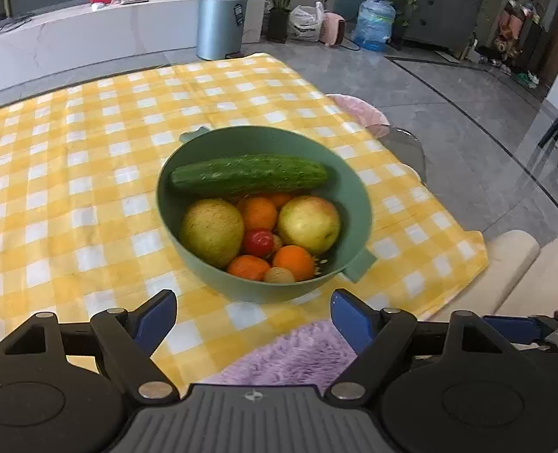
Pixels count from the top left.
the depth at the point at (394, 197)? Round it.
17 inches

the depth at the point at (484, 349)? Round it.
3 inches

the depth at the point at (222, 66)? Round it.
24 inches

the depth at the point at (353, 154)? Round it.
19 inches

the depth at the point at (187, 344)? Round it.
10 inches

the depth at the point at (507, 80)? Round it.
117 inches

